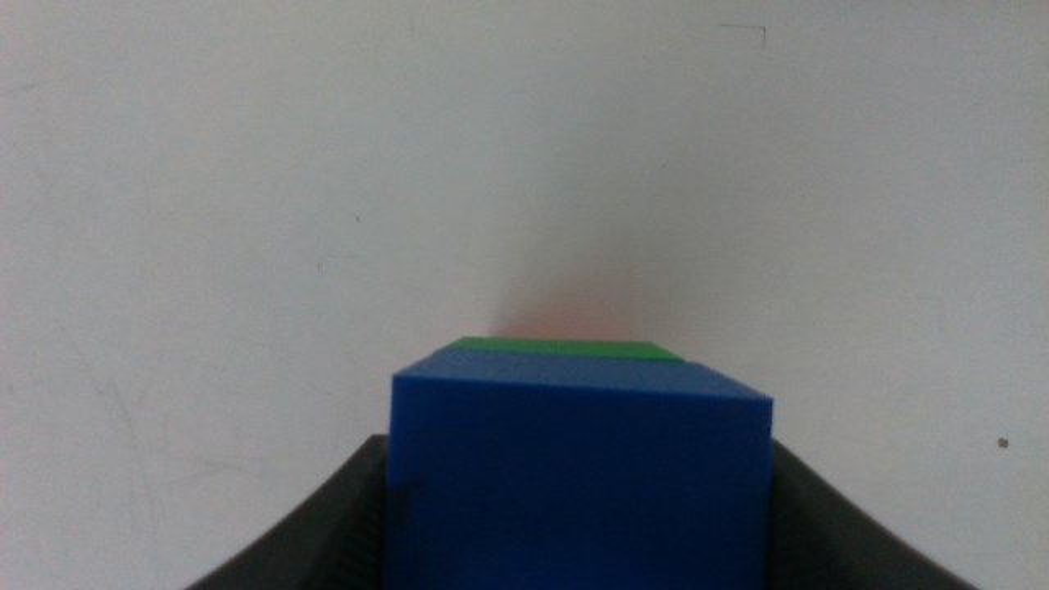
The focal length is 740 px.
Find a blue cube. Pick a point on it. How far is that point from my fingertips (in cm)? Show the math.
Where the fingertips would meet: at (559, 498), depth: about 11.9 cm
Blue cube: at (581, 467), depth: about 10.1 cm
Ahead = object depth - fingertip depth = 10.1 - 11.9 = -1.8 cm
Right of the fingertips: about 0.2 cm
Down from the fingertips: about -0.9 cm
Total distance = sqrt(ahead^2 + right^2 + down^2) = sqrt((-1.8)^2 + 0.2^2 + (-0.9)^2) = 2.0 cm
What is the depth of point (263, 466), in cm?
23.8
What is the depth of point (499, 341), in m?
0.217
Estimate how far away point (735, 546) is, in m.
0.101
